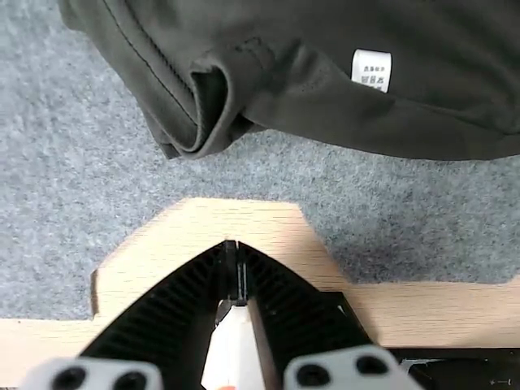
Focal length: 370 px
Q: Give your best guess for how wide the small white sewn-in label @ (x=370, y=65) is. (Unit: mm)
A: about 17 mm
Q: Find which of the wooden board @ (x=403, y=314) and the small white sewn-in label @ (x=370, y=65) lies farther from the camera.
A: the wooden board
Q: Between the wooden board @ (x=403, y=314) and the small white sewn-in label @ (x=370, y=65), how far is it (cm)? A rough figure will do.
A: about 15 cm
